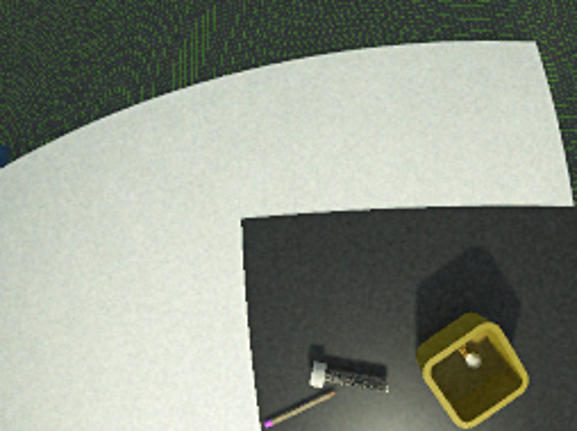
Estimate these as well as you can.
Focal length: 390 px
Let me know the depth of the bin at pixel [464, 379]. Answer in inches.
16.1 inches

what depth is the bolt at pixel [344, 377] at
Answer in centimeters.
42.5 centimeters

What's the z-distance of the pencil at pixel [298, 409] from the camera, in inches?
17.5 inches

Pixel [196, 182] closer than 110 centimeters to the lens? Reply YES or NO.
YES

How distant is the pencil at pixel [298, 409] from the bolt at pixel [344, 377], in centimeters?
7.9 centimeters

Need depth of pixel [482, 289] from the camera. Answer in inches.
16.5 inches

